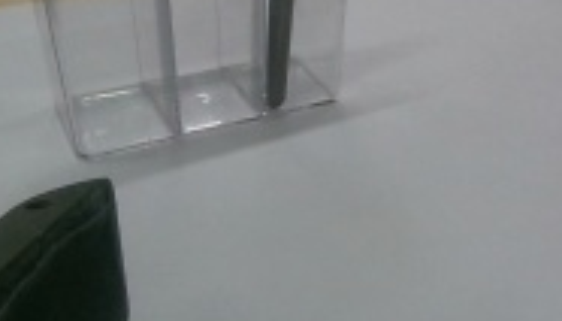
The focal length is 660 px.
(1) depth of the spot at column 421, row 177
[A] 14.8cm
[B] 4.3cm
[C] 8.0cm
[D] 27.5cm
Solution: [D] 27.5cm
(2) Could you estimate how far the spot at column 243, row 92 is from the camera?
[A] 29.7cm
[B] 7.6cm
[C] 15.0cm
Solution: [A] 29.7cm
(3) Find the depth of the spot at column 412, row 74.
[A] 12.1cm
[B] 35.2cm
[C] 20.7cm
[D] 60.1cm
Solution: [B] 35.2cm
(4) What is the distance between the camera and the spot at column 104, row 168?
[A] 78.5cm
[B] 46.7cm
[C] 131.9cm
[D] 27.8cm
Solution: [D] 27.8cm
(5) Along the viewing direction, how far away is the spot at column 297, row 228?
[A] 40.8cm
[B] 24.7cm
Solution: [B] 24.7cm
